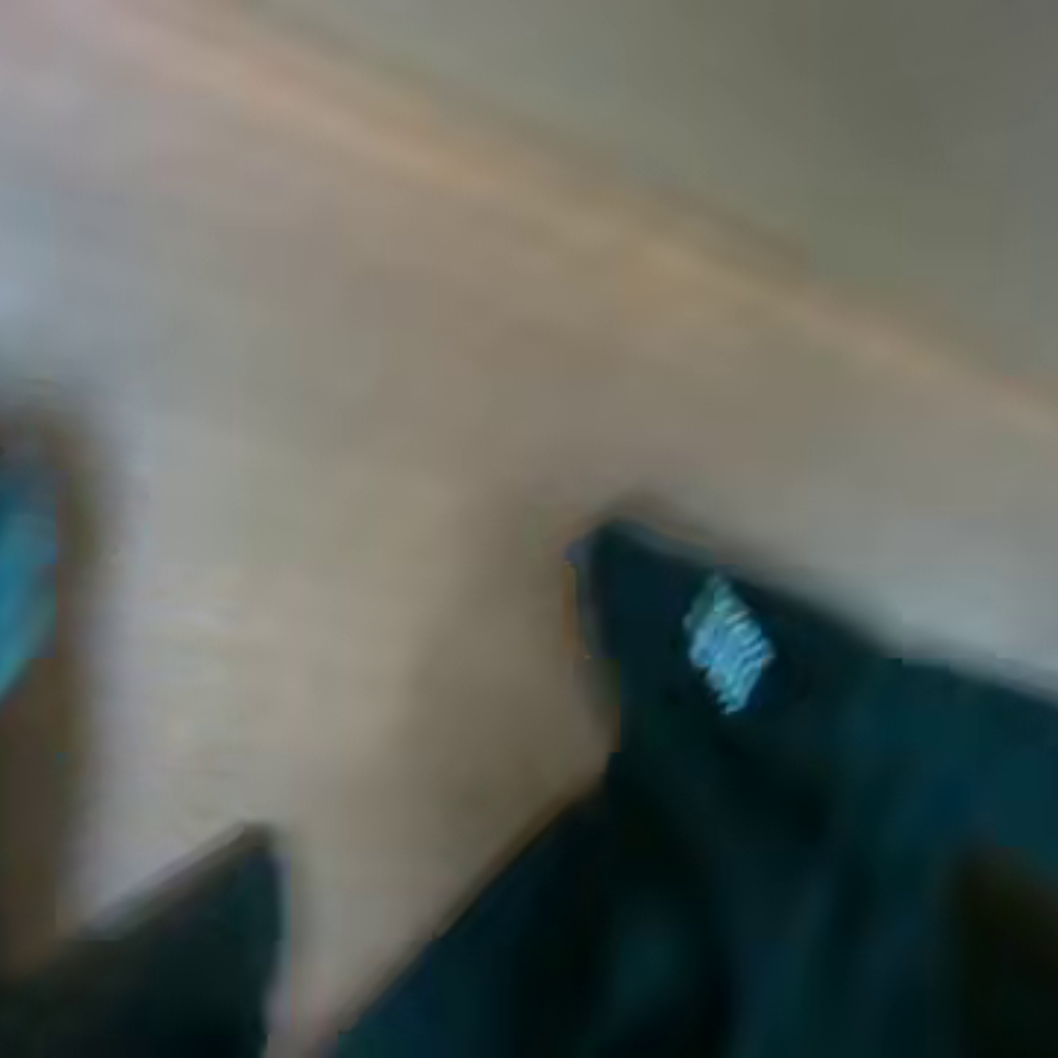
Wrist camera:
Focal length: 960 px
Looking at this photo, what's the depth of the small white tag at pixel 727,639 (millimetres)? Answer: 306 millimetres
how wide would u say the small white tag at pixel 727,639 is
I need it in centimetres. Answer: 2.7 centimetres
